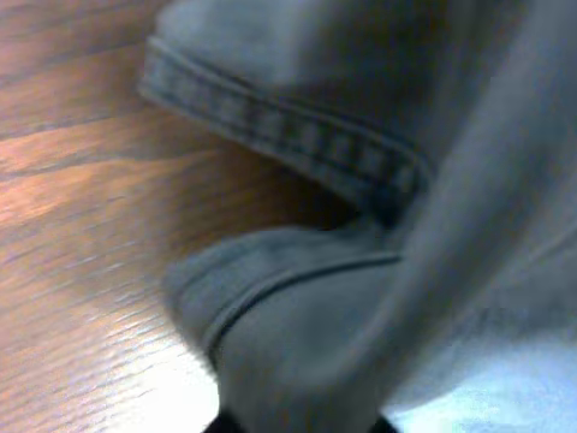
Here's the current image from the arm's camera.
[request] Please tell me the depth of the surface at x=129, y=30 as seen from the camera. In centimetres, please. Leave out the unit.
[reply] 14.7
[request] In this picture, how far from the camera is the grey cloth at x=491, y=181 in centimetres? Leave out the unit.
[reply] 14.9
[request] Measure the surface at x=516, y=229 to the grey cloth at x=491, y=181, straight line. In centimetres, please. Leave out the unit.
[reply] 2.2
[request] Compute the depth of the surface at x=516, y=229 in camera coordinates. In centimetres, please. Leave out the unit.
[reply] 15.1
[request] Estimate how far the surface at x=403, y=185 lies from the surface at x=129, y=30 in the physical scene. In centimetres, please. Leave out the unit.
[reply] 11.9
